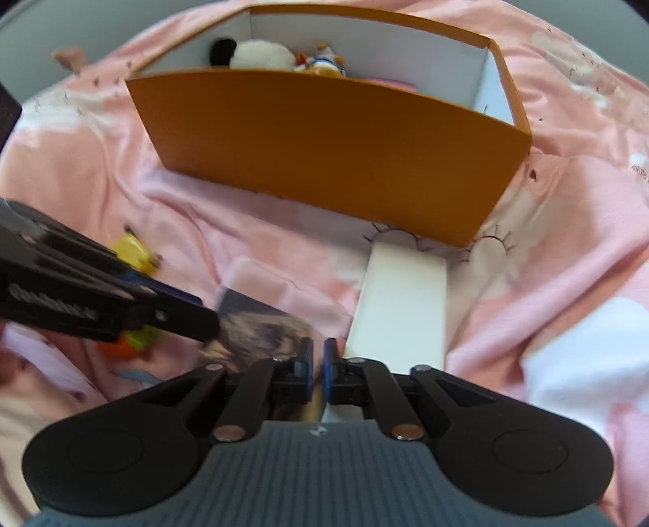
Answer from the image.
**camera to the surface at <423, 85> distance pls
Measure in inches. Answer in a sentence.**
Its depth is about 11.6in.

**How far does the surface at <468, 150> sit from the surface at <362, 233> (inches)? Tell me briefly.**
Close to 4.4in.

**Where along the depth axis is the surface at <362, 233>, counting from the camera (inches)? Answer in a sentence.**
The camera is 9.4in from the surface at <362, 233>.

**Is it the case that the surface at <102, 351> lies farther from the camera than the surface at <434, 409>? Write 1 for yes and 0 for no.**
1

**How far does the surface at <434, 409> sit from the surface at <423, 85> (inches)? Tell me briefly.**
Approximately 13.9in.

